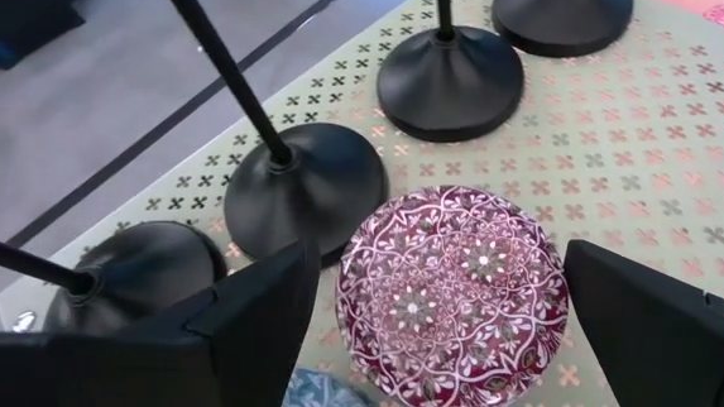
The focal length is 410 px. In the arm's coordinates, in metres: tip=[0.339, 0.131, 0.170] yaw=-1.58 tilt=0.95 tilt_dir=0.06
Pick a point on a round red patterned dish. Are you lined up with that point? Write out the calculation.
Round red patterned dish: at (454, 288)
Spot straight below the gripper: (440, 255)
Error right in the image ~ 0.002 m
Error up in the image ~ -0.011 m
Image right, in the arm's axes = (cos(yaw), sin(yaw)) = (cos(-1.58), sin(-1.58)) = (-0.009, -1.000)
Image up, in the arm's axes = (-sin(yaw), cos(yaw)) = (1.000, -0.009)
Move = error right * image right + error up * image up = 0.002 * (-0.009, -1.000) + (-0.011) * (1.000, -0.009) = (-0.011, -0.002) m
Goal = tip + move = (0.339, 0.131) + (-0.011, -0.002) = (0.328, 0.129) m
Length of the move = sqrt((-0.011)**2 + (-0.002)**2) = 0.011 m
Lined up (within 0.02 m)? 0.011 < 0.02, so yes
